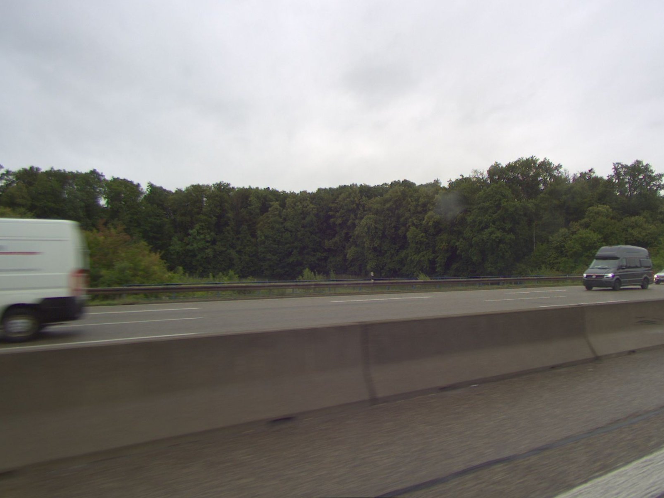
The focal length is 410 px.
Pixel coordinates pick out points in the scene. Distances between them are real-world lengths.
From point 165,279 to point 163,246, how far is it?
2.47ft

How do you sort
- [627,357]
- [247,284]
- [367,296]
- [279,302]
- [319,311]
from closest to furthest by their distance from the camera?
[627,357]
[319,311]
[279,302]
[367,296]
[247,284]

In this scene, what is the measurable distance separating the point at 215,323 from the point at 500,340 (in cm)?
699

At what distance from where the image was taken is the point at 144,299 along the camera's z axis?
381 inches

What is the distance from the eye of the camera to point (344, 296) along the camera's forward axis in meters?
19.7

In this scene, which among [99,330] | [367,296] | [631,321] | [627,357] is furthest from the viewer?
[367,296]

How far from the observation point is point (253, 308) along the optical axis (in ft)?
46.0

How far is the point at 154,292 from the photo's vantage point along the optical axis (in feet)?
32.0

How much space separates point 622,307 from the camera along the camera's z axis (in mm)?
6651

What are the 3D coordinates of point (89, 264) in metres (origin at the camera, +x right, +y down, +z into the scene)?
(-5.23, 0.32, 9.25)

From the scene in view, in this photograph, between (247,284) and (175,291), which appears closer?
(175,291)

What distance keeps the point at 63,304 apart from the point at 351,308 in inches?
308

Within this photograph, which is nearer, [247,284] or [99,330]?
[99,330]

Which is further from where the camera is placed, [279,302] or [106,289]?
[279,302]

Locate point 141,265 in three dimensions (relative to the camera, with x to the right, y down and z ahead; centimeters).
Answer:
(-434, 36, 970)

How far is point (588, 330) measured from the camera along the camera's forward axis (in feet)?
20.3

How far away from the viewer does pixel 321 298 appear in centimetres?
1869

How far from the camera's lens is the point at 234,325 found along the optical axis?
9.74 m

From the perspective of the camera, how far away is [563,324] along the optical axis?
19.6 ft

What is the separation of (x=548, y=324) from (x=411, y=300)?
420 inches

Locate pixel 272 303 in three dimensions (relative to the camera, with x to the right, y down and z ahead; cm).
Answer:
(-235, 210, 1655)

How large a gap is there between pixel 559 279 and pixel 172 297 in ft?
110

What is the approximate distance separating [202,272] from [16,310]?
359 cm
